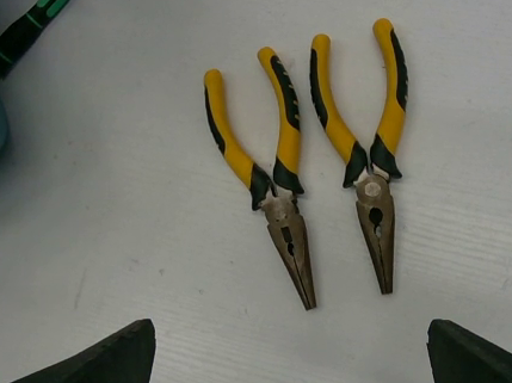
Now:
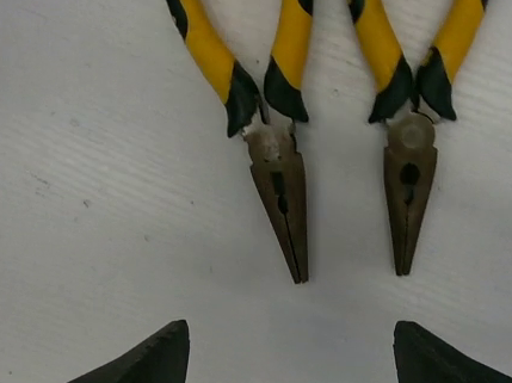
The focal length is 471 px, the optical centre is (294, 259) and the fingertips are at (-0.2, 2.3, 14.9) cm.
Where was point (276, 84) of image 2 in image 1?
[280, 171]
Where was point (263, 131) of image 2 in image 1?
[274, 201]
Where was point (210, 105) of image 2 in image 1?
[241, 196]
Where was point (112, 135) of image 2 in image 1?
[180, 224]
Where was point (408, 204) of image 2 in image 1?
[378, 236]
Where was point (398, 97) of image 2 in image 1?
[358, 166]
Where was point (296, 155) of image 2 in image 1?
[298, 216]
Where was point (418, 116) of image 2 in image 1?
[374, 176]
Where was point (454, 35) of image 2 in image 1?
[387, 125]
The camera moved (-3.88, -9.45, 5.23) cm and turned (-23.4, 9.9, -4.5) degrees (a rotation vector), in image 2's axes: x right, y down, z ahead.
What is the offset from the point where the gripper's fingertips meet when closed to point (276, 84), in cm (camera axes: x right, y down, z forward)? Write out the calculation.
Same point in image 1: (280, 171)
Lens distortion: small
With the camera's turn undone = (280, 171) rotated by (23.4, -9.9, 4.5) degrees = (203, -68)
Parallax in y = -68 - 84 = -152 px
Pixels from centre = -68 - 259 = -327 px
Depth = (focal length * move down - pixels from centre * move ahead) / parallax = (471 * (-9.45) - (-327) * 5.23) / (-152) = (-4450.95 - (-1710.21)) / (-152) = -2740.74 / (-152) = 18.0 cm
Right of the camera = (x - centre x) * depth / focal length = (276 - 294) * 18.0 / 471 = -0.7 cm
Down from the camera = (y - centre y) * depth / focal length = (84 - 259) * 18.0 / 471 = -6.7 cm
Offset = (right, down, depth) - fingertips = (-0.7, -6.7, 18.0) - (-0.2, 2.3, 14.9) = (-0.5, -9.0, 3.1) cm
Would the fingertips close on that exact spot? no
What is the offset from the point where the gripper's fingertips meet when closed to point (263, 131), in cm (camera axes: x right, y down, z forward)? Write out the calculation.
Same point in image 1: (274, 201)
Lens distortion: small
With the camera's turn undone = (274, 201) rotated by (23.4, -9.9, 4.5) degrees = (194, -28)
Parallax in y = -28 - 131 = -159 px
Pixels from centre = -28 - 259 = -287 px
Depth = (focal length * move down - pixels from centre * move ahead) / parallax = (471 * (-9.45) - (-287) * 5.23) / (-159) = (-4450.95 - (-1501.01)) / (-159) = -2949.94 / (-159) = 18.6 cm
Right of the camera = (x - centre x) * depth / focal length = (263 - 294) * 18.6 / 471 = -1.2 cm
Down from the camera = (y - centre y) * depth / focal length = (131 - 259) * 18.6 / 471 = -5.1 cm
Offset = (right, down, depth) - fingertips = (-1.2, -5.1, 18.6) - (-0.2, 2.3, 14.9) = (-1.0, -7.4, 3.7) cm
Would the fingertips close on that exact spot? no
